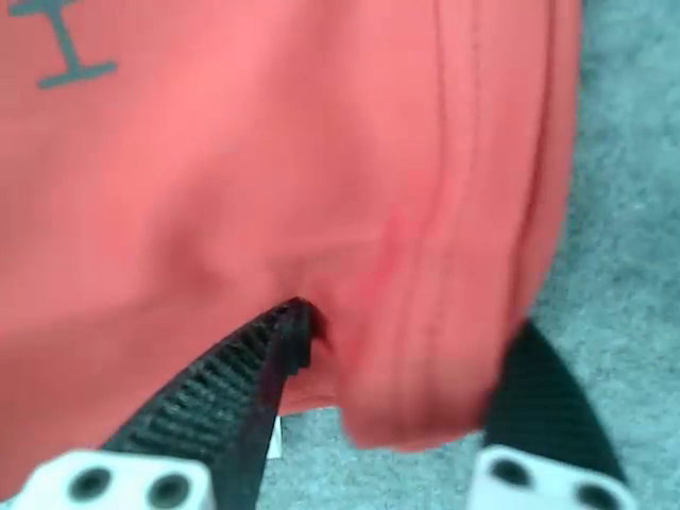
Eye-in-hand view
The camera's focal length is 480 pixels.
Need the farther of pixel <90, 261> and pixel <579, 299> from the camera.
pixel <90, 261>

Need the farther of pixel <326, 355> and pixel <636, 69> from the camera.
pixel <326, 355>

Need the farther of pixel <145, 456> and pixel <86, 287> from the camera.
pixel <86, 287>

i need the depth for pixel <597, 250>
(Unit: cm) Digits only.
11.4

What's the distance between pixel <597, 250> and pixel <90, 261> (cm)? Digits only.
13.6

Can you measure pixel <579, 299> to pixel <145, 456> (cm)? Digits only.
10.1

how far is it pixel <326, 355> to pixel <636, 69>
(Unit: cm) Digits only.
9.8

